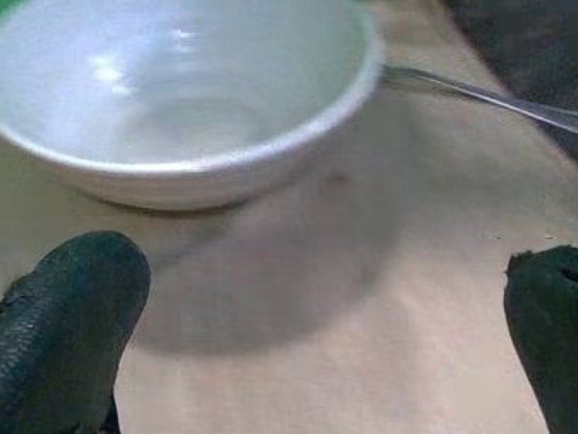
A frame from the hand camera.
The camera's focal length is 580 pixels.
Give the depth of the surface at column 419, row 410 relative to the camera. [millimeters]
Close to 190 millimeters.

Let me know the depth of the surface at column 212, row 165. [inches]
Roughly 7.0 inches from the viewpoint.

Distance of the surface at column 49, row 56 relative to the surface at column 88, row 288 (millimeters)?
Best guess: 212 millimeters.

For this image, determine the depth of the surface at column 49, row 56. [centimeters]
Looks like 25.8 centimeters.

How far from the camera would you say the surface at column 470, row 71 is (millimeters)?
Roughly 321 millimeters.

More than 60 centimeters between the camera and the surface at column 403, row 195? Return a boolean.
False

